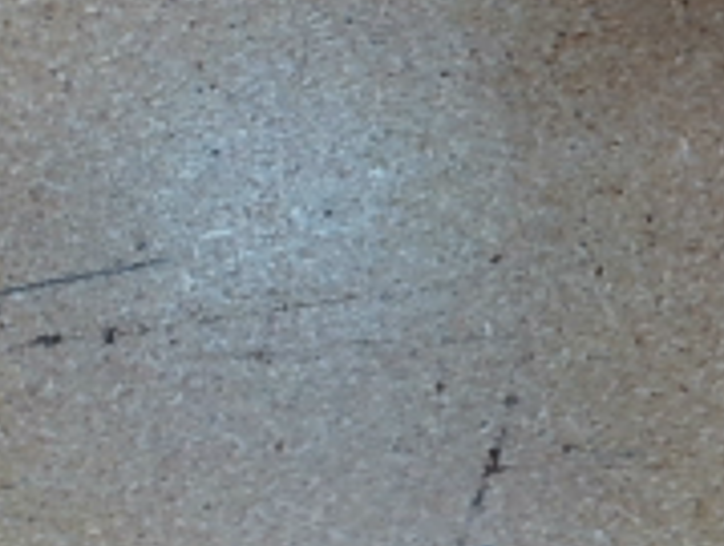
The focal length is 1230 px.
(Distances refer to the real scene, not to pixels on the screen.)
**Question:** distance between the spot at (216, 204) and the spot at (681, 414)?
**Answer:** Roughly 10.8 centimeters.

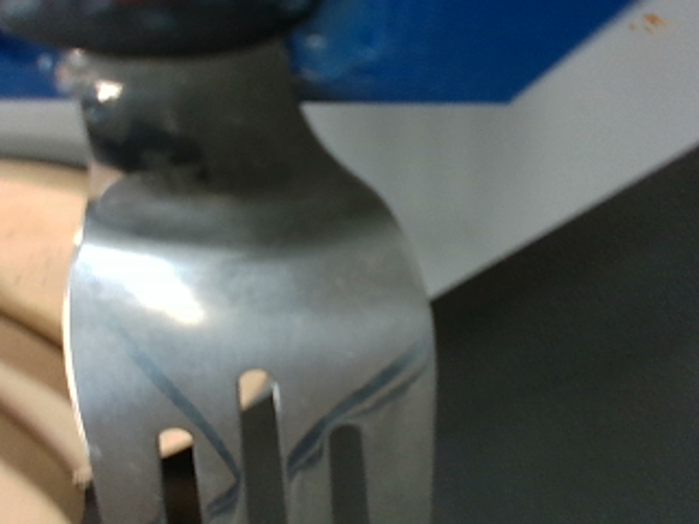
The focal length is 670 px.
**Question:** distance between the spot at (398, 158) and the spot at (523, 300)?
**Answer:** Roughly 23.1 centimeters.

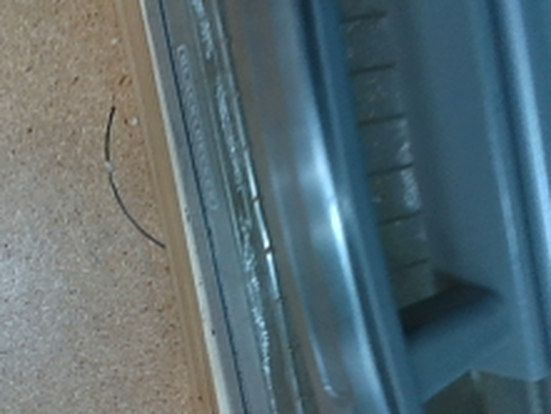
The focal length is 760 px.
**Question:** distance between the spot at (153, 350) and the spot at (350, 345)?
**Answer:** Roughly 26.4 centimeters.

